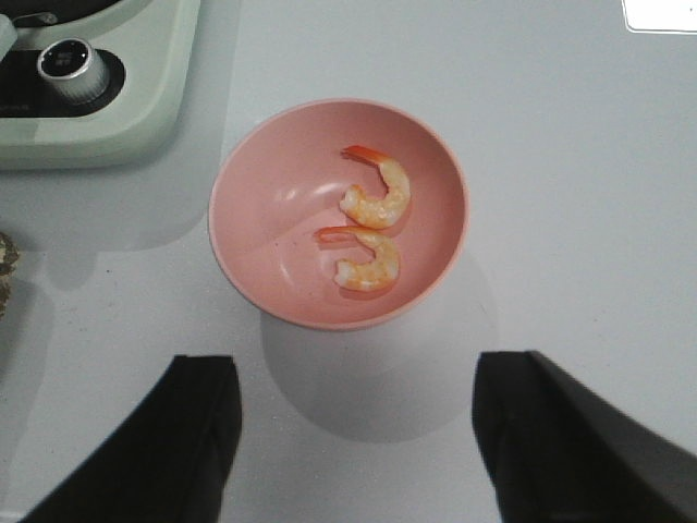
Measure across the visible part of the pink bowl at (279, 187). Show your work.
Physical size ≈ 13.3 cm
Edge pixels: (250, 301), (425, 126)
Apparent size = √((425 − 250)² + (301 − 126)²) = 247 px
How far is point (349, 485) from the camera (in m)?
0.276
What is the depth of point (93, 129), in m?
0.306
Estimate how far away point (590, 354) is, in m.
0.296
